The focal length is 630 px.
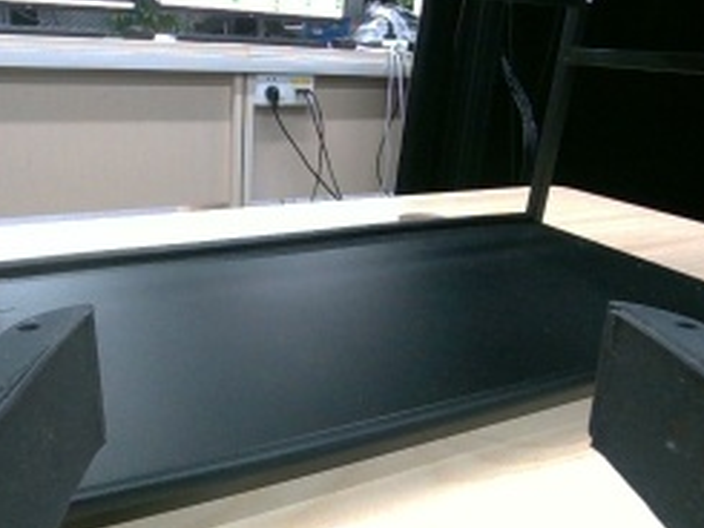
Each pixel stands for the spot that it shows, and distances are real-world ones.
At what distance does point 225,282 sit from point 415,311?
0.089 metres

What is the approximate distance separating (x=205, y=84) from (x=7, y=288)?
1315 mm

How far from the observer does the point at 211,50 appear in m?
1.474

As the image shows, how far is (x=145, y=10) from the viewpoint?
5.817ft

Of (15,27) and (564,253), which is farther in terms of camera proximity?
(15,27)

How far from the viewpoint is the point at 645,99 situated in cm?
116.9

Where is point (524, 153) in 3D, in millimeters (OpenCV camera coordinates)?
(376, -243, 1431)

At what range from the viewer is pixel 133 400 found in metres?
0.191

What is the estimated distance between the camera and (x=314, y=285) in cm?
29.8

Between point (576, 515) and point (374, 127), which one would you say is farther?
point (374, 127)

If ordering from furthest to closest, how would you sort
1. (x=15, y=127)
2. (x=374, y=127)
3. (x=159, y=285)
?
(x=374, y=127) → (x=15, y=127) → (x=159, y=285)

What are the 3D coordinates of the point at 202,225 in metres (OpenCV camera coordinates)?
(-0.102, -0.026, 0.419)

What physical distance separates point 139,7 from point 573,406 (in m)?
1.856

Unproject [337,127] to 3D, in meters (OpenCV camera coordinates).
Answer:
(-0.045, -0.370, 1.725)

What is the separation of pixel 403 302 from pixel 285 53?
1434 millimetres

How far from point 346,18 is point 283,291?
6.125ft

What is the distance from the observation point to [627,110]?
119.9 centimetres

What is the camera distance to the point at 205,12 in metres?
1.797

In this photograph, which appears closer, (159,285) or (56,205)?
(159,285)

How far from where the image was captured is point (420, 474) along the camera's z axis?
0.617ft

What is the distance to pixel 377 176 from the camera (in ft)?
6.078

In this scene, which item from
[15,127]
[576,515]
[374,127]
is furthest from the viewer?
[374,127]

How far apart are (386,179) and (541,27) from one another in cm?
65.4
